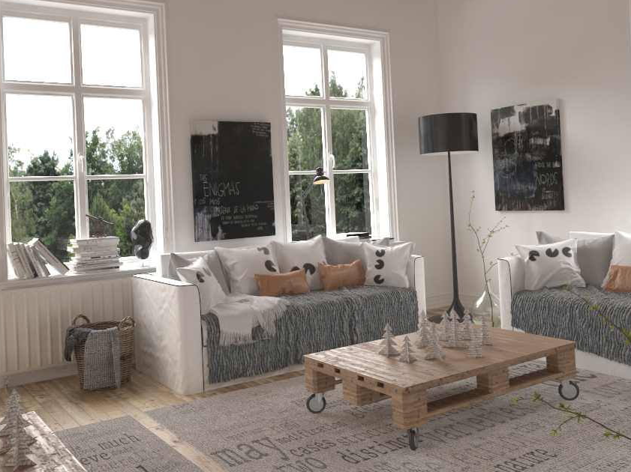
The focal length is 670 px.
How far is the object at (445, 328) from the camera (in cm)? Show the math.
Edge pixels: (447, 312), (441, 341)
Real span ~ 15.8 cm
Span in pixels = sqrt((447 - 441)**2 + (341 - 312)**2) = 30 px
Depth = focal length * real span / span in pixels = 670 * 15.8 / 30 = 352.9 cm
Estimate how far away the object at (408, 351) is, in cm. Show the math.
Edge pixels: (405, 335), (414, 361)
Real span ~ 13.2 cm
Span in pixels = sqrt((414 - 405)**2 + (361 - 335)**2) = 28 px
Depth = focal length * real span / span in pixels = 670 * 13.2 / 28 = 315.9 cm
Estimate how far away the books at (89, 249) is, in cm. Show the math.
Edge pixels: (66, 249), (118, 249)
Real span ~ 36.0 cm
Span in pixels = 118 - 66 = 52 px
Depth = focal length * real span / span in pixels = 670 * 36.0 / 52 = 463.8 cm
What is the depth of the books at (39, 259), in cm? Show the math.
Edge pixels: (30, 244), (47, 276)
Real span ~ 23.9 cm
Span in pixels = sqrt((47 - 30)**2 + (276 - 244)**2) = 36 px
Depth = focal length * real span / span in pixels = 670 * 23.9 / 36 = 444.8 cm
